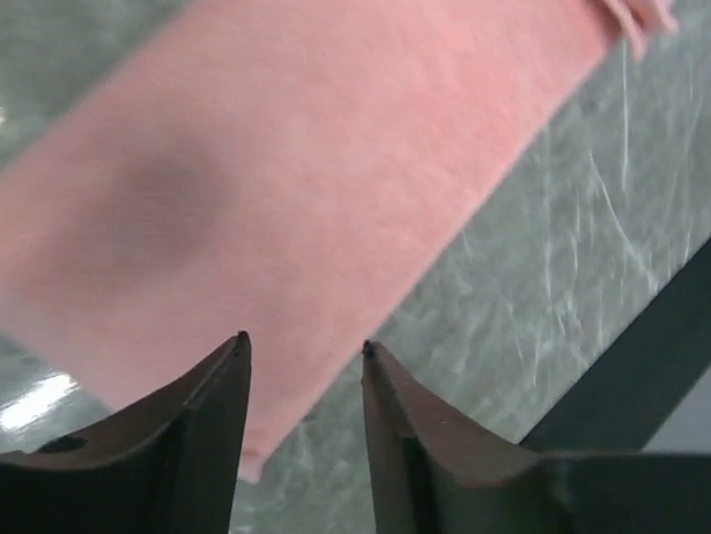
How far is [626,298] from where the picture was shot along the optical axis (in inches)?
16.50

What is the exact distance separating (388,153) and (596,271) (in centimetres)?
21.0

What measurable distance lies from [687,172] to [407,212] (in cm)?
27.7

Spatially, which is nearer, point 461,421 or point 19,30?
point 461,421

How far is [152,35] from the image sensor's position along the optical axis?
216 mm

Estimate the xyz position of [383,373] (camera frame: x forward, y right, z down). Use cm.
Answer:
(11.4, 0.6, 2.3)

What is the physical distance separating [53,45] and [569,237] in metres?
0.321

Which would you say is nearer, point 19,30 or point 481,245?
point 19,30

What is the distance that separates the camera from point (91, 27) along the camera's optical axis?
205mm

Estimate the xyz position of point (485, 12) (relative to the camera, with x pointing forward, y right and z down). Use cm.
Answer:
(28.7, 6.8, -13.4)

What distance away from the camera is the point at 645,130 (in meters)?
0.393

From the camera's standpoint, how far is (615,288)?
0.409 m

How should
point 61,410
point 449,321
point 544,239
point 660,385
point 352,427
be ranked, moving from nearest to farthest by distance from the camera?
point 61,410 → point 352,427 → point 449,321 → point 544,239 → point 660,385

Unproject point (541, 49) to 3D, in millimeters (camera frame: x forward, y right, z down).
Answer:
(312, 106, -124)

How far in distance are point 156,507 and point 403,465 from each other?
0.109 ft

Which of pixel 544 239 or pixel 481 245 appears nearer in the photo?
pixel 481 245

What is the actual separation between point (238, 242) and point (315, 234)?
0.039 meters

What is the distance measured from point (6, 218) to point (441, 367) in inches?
9.71

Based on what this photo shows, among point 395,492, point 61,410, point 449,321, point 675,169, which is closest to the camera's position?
point 395,492

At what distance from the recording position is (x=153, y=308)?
0.224 metres

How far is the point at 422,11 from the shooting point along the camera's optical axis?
26.7 centimetres

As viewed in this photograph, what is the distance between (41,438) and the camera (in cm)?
22.0

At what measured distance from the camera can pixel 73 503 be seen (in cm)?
4.5
